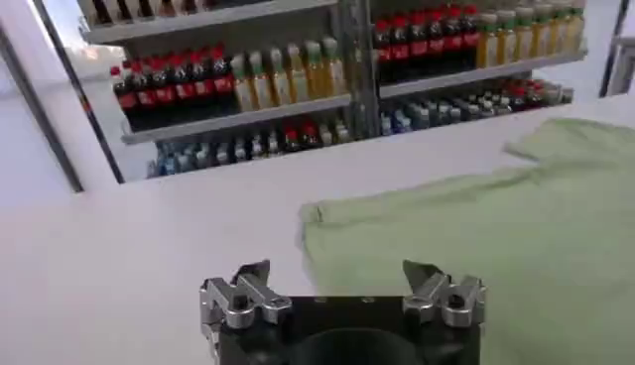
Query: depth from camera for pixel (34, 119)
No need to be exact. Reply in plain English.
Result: Around 171 centimeters.
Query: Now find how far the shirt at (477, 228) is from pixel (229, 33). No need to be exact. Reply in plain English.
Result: Approximately 138 centimeters.
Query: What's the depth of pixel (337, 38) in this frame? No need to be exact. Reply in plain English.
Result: Pixel (337, 38) sits about 126 centimeters away.
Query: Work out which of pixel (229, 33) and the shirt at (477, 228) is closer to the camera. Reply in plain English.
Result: That would be the shirt at (477, 228).
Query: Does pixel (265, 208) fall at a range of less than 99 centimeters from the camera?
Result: yes
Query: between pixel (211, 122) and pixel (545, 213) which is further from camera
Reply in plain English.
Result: That would be pixel (211, 122).
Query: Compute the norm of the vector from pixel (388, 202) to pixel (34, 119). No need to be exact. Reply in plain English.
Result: About 209 centimeters apart.
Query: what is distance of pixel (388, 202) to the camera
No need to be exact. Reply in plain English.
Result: Approximately 41 centimeters.
